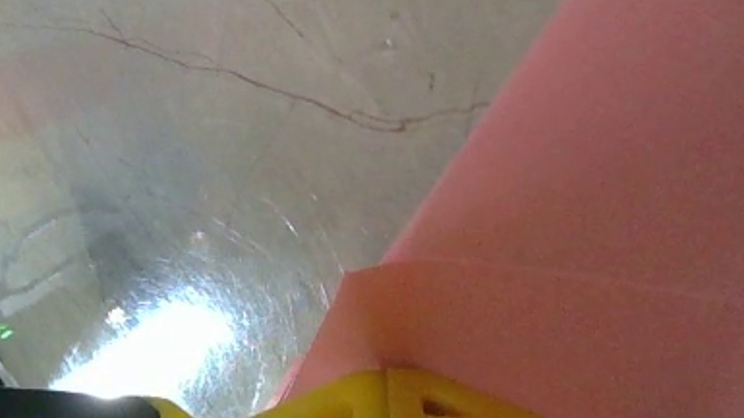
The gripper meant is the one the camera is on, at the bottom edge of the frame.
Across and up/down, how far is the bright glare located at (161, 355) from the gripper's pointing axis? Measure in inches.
Left 1.9 inches, down 1.7 inches.
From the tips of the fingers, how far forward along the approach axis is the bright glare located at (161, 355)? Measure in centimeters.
5.7 centimeters.
